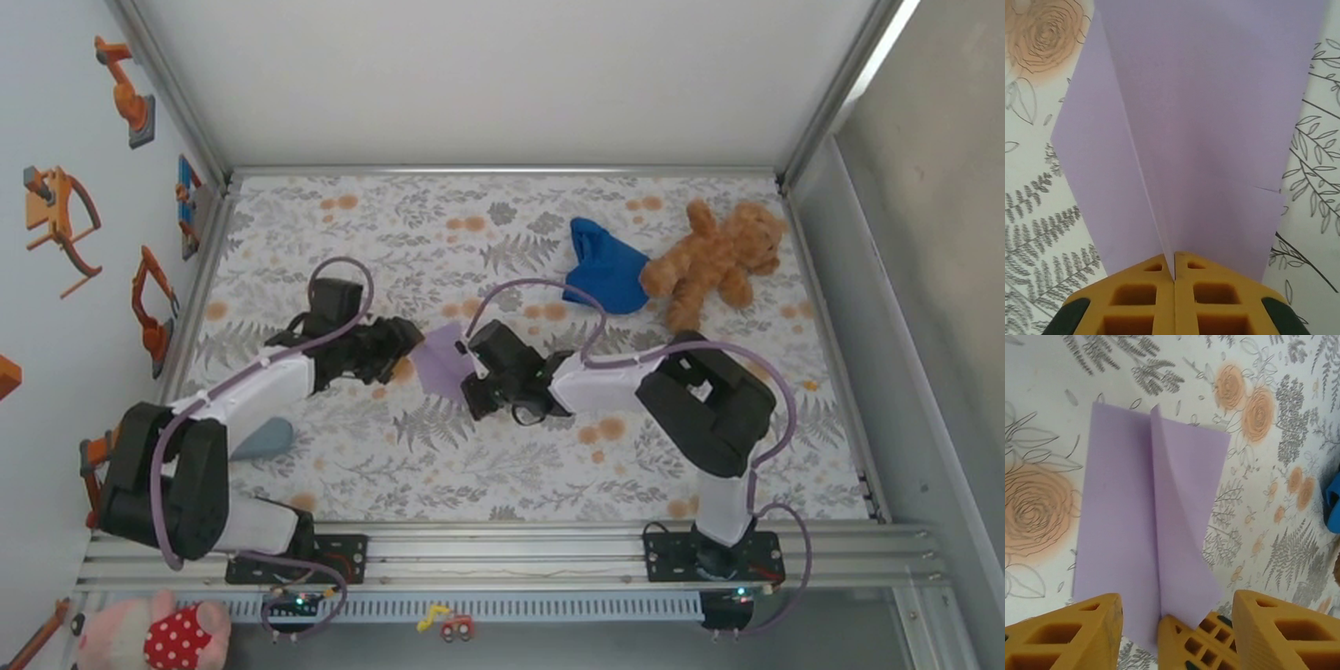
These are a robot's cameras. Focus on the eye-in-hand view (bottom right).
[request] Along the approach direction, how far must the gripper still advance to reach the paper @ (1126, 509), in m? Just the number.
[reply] 0.068
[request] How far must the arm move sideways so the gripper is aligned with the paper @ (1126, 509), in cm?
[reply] 2.8 to the left
